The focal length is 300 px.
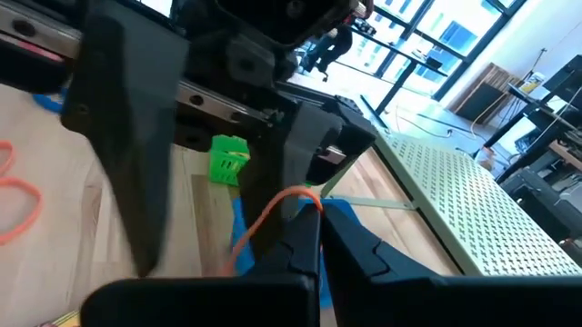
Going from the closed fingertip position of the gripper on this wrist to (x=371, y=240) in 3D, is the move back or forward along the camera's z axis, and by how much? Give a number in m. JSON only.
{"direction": "back", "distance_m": 0.035}

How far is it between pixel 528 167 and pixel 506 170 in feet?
0.637

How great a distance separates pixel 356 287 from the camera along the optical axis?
0.212 feet

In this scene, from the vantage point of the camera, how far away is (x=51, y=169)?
28.0 centimetres

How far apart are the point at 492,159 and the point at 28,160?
4.186 meters

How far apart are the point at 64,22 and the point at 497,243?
14.35 inches

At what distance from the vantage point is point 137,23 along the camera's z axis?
9.2cm

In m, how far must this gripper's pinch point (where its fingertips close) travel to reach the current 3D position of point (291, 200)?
0.016

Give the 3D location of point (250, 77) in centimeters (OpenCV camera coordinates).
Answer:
(-2.2, -4.0, 13.9)

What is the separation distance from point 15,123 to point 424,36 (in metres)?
4.505

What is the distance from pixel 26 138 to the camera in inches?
11.46

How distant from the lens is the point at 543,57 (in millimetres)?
3918

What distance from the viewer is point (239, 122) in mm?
147

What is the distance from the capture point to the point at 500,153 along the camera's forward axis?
3519mm

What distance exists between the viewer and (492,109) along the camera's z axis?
4.378 meters

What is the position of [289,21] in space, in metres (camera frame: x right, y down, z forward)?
(-0.003, -0.066, 0.136)

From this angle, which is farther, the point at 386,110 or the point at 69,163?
the point at 386,110

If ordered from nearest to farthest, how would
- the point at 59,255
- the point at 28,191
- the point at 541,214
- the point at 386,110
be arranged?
the point at 59,255 → the point at 28,191 → the point at 541,214 → the point at 386,110

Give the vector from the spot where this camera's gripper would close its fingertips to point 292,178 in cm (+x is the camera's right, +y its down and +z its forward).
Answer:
(-1.2, -1.2, 1.5)

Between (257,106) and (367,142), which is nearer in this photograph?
(257,106)

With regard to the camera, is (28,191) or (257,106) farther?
(28,191)

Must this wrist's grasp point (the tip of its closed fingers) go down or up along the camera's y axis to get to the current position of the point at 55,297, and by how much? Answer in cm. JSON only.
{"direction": "down", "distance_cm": 8.0}

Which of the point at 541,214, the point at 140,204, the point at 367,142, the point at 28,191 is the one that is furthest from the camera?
the point at 541,214

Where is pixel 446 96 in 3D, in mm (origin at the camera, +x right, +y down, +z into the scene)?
(2289, -1011, 4463)

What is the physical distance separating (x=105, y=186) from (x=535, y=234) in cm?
49.6

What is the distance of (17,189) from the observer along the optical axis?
0.253m

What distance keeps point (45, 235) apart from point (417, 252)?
45.7cm
